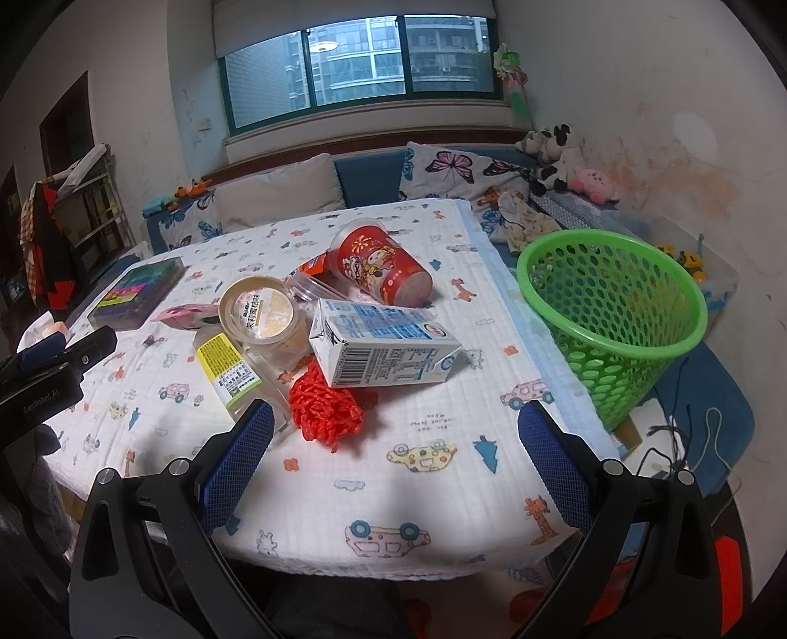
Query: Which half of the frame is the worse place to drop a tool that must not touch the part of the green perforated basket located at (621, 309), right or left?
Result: right
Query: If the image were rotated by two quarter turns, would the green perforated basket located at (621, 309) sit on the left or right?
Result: left
